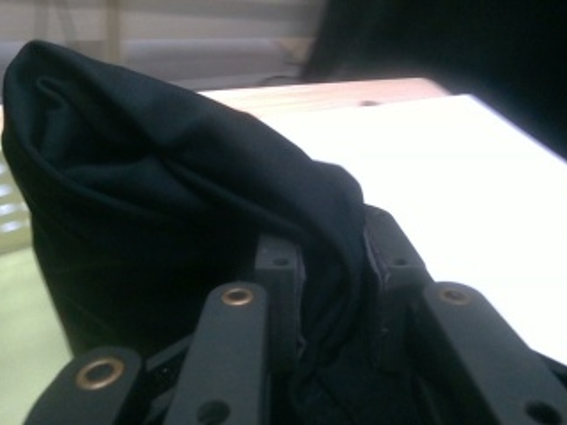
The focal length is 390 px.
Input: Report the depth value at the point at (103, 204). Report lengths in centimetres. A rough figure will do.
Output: 10 cm
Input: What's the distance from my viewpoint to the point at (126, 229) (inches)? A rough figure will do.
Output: 4 in
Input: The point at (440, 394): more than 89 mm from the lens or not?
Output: nope
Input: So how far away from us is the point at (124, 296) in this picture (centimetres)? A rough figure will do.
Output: 12 cm
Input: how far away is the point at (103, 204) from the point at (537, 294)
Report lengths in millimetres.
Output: 439 mm
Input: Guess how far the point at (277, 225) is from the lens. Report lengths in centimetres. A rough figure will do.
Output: 9 cm
